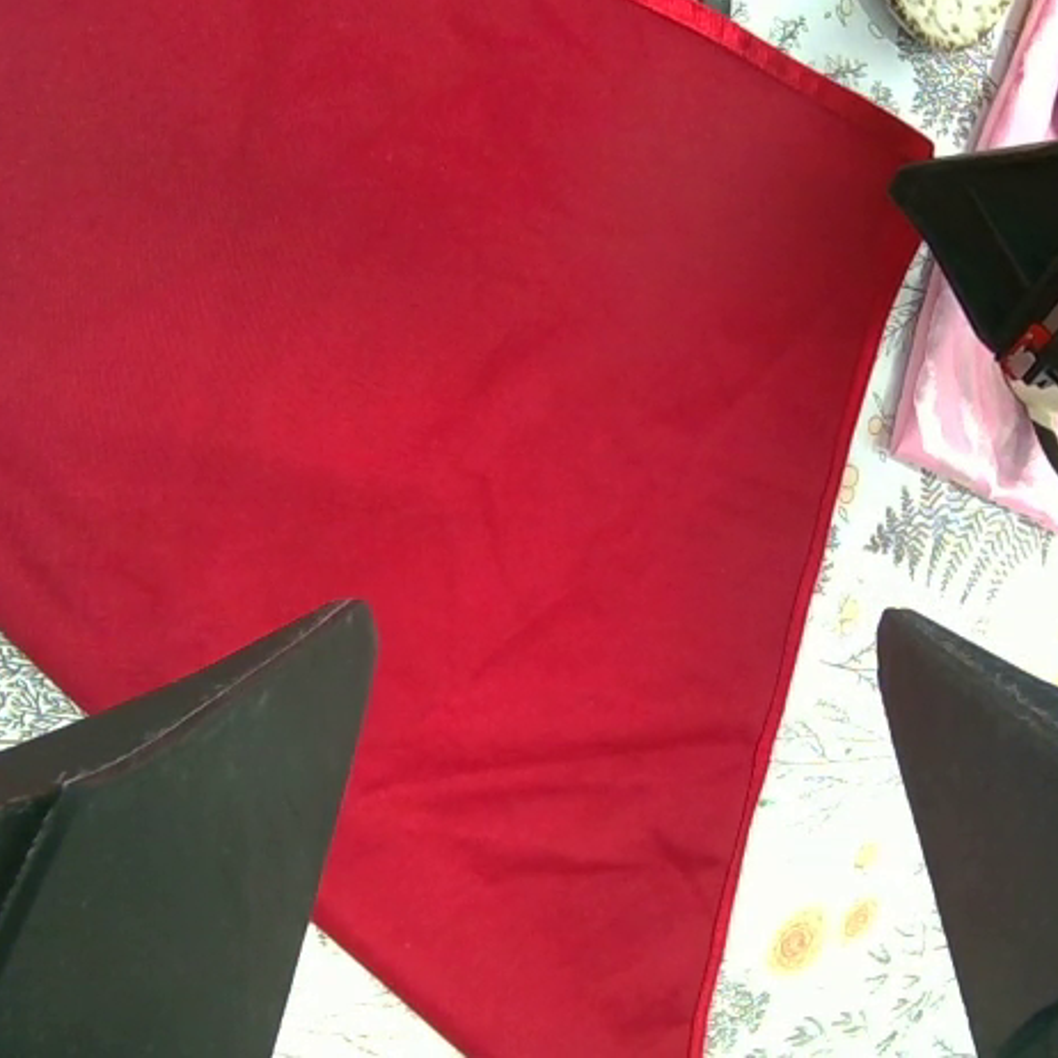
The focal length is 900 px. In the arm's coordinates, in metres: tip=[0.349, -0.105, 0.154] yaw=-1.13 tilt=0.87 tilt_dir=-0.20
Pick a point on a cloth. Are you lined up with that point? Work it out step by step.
Cloth: pixel (360, 278)
Spot straight below the gripper: (356, 496)
Offset right in the image ≈ 0.004 m
Offset up in the image ≈ 0.060 m
Image right, in the arm's axes = (cos(yaw), sin(yaw)) = (cos(-1.13), sin(-1.13)) = (0.427, -0.904)
Image up, in the arm's axes = (-sin(yaw), cos(yaw)) = (0.904, 0.427)
Move = offset right * image right + offset up * image up = 0.004 * (0.427, -0.904) + 0.060 * (0.904, 0.427) = (0.056, 0.022) m
New position = tip + move = (0.349, -0.105) + (0.056, 0.022) = (0.405, -0.083) m
Distance to move = sqrt(0.056^2 + 0.022^2) = 0.060 m
Lined up (within 0.02 m)? 0.060 >= 0.02, so no
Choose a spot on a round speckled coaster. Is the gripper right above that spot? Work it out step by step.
Round speckled coaster: pixel (951, 3)
Spot straight below the gripper: (356, 496)
Offset right in the image ≈ 0.226 m
Offset up in the image ≈ 0.165 m
Image right, in the arm's axes = (cos(yaw), sin(yaw)) = (cos(-1.13), sin(-1.13)) = (0.427, -0.904)
Image up, in the arm's axes = (-sin(yaw), cos(yaw)) = (0.904, 0.427)
Move = offset right * image right + offset up * image up = 0.226 * (0.427, -0.904) + 0.165 * (0.904, 0.427) = (0.246, -0.134) m
New position = tip + move = (0.349, -0.105) + (0.246, -0.134) = (0.595, -0.239) m
Distance to move = sqrt(0.246^2 + (-0.134)^2) = 0.280 m
Lined up (within 0.02 m)? 0.280 >= 0.02, so no
